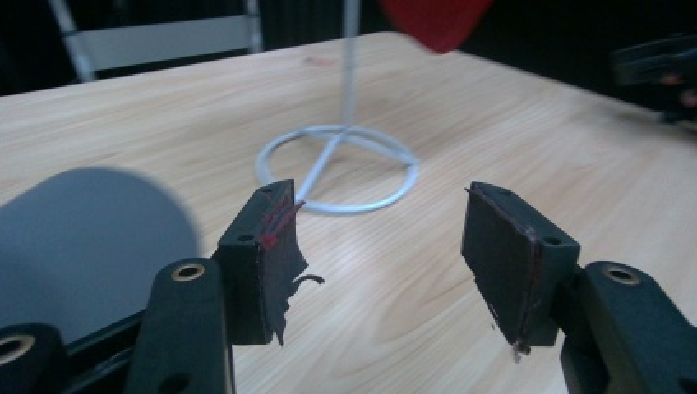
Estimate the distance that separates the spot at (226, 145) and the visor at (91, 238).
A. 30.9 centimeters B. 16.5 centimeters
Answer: B. 16.5 centimeters
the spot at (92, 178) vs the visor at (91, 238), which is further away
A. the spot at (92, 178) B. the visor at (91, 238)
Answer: A. the spot at (92, 178)
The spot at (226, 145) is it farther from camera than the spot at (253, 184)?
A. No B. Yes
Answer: B. Yes
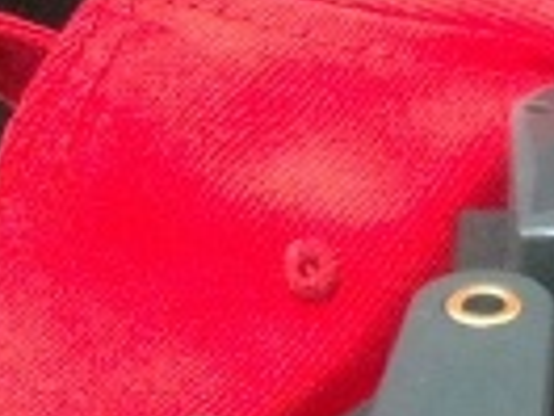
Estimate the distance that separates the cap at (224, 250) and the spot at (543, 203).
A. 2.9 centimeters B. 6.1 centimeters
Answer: B. 6.1 centimeters
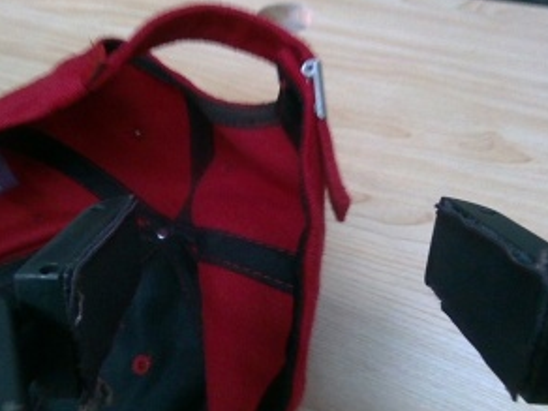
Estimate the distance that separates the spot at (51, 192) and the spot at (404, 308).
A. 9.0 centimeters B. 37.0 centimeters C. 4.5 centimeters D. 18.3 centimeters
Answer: D. 18.3 centimeters
